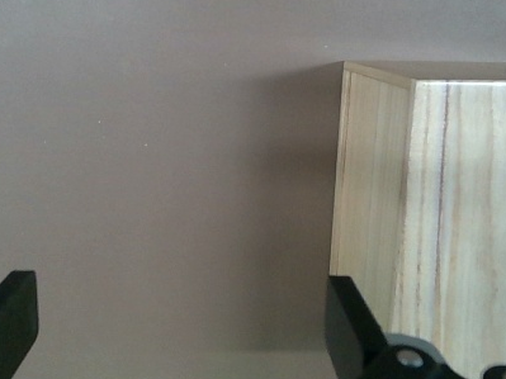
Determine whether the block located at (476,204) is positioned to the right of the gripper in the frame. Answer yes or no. Yes.
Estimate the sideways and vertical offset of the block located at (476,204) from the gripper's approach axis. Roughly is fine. Right: 0.24m and down: 0.04m.
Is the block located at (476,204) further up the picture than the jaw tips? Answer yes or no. Yes.
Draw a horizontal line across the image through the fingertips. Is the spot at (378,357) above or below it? Below.
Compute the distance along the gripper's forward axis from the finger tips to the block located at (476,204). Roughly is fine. About 0.27m.
